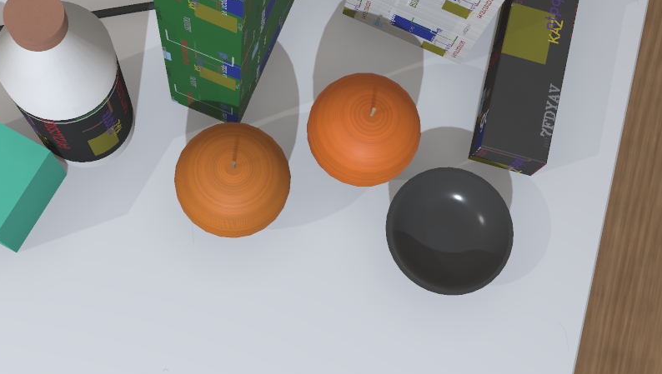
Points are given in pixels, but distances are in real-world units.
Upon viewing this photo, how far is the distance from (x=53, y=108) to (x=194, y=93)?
0.125 meters

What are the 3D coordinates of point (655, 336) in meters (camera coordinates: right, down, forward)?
(0.553, 0.254, 1.599)

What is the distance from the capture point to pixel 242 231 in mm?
600

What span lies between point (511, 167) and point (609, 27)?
0.463 ft

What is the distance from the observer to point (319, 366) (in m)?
0.629

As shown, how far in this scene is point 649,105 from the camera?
1.694 m

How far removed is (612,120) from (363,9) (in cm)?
20.1

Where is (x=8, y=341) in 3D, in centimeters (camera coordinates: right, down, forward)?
(-21.0, 10.1, 61.1)

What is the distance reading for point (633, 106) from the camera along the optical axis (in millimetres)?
1690

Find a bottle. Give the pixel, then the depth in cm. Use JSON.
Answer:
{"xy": [64, 77], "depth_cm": 50.1}

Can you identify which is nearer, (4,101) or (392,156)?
(392,156)

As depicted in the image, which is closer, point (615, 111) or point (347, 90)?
point (347, 90)

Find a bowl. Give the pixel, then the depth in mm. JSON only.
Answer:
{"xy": [449, 231], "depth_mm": 656}

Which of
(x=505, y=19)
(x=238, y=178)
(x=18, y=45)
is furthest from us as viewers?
(x=505, y=19)

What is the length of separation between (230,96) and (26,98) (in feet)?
0.440

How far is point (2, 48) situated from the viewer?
50.4 centimetres

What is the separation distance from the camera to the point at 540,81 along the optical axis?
653mm

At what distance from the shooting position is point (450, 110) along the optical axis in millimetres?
680

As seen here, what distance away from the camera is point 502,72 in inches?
25.66
